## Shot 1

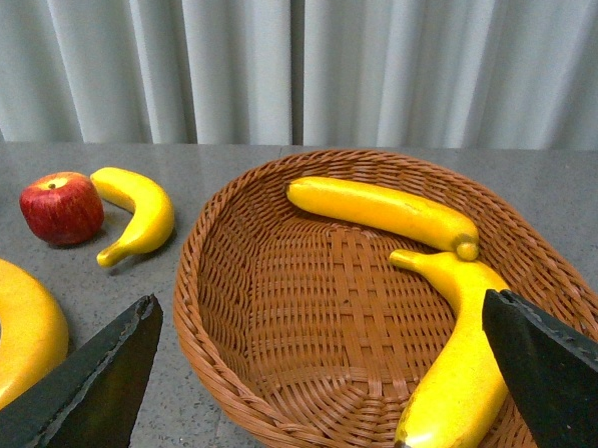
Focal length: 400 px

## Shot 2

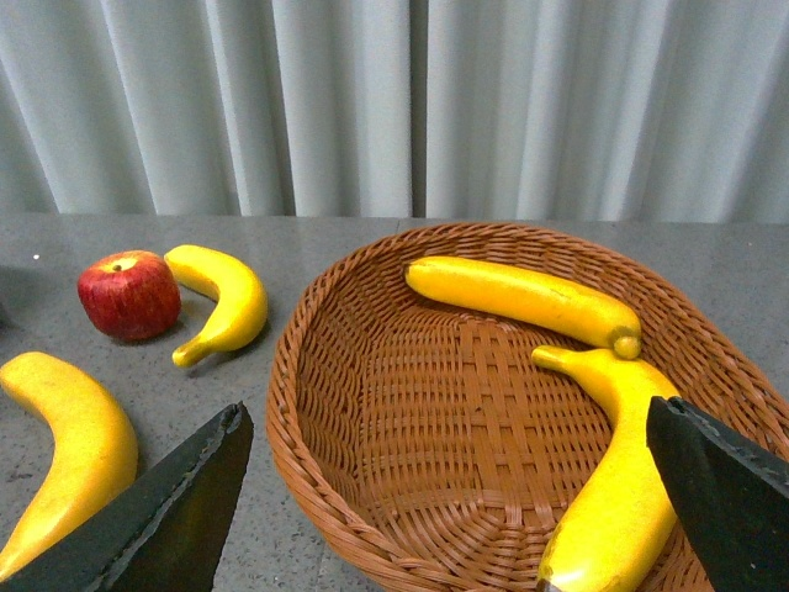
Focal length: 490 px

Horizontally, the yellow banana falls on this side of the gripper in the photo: left
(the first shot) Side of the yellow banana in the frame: left.
